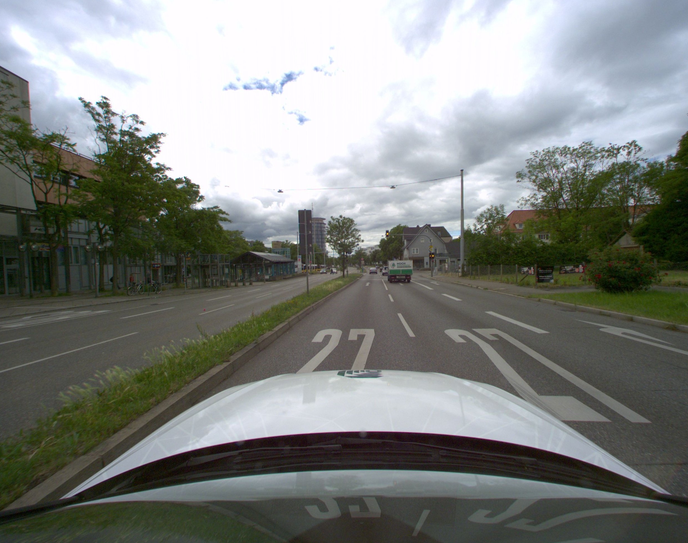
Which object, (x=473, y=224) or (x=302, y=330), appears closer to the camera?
(x=302, y=330)

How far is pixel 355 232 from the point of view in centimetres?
3221

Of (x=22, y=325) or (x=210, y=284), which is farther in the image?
(x=210, y=284)

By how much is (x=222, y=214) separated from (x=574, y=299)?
41429 millimetres

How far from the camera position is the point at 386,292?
15.6 meters

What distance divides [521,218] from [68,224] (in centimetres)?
7985

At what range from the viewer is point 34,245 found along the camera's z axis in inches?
907

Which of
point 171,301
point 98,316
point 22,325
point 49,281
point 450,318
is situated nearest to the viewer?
point 450,318

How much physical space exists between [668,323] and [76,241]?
1641 inches

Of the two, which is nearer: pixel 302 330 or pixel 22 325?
pixel 302 330

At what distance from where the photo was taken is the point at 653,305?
699 cm

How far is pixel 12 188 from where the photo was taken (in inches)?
953

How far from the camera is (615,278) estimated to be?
30.2 ft

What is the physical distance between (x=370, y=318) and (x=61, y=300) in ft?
73.5

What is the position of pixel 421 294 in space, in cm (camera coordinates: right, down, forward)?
(418, 123, 1436)

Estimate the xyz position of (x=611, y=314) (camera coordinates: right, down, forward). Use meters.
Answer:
(7.64, 1.22, 7.38)

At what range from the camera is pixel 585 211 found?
33.0 m

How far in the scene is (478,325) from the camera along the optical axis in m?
6.81

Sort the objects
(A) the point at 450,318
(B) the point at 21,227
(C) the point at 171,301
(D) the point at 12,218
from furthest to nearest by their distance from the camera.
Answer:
(D) the point at 12,218, (B) the point at 21,227, (C) the point at 171,301, (A) the point at 450,318

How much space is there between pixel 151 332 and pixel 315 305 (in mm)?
4956

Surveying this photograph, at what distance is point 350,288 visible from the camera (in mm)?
20255

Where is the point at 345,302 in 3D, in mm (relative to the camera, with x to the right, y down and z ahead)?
(105, 1332, 11632)

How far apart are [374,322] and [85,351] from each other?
638cm
